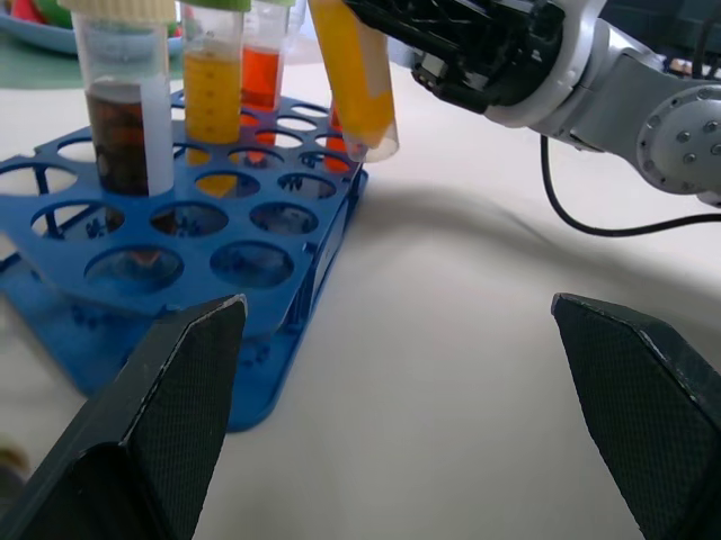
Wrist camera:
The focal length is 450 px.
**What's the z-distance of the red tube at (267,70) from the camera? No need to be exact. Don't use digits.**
Two hundred eighty-six millimetres.

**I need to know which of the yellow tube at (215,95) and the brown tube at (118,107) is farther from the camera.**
The yellow tube.

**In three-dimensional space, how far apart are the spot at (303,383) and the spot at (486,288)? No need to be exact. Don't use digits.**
One hundred twenty-six millimetres.

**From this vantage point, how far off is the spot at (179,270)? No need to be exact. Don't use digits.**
One hundred forty-nine millimetres.

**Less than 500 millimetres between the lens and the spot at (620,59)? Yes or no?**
Yes.

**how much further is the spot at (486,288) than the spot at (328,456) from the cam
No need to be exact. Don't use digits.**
One hundred three millimetres.

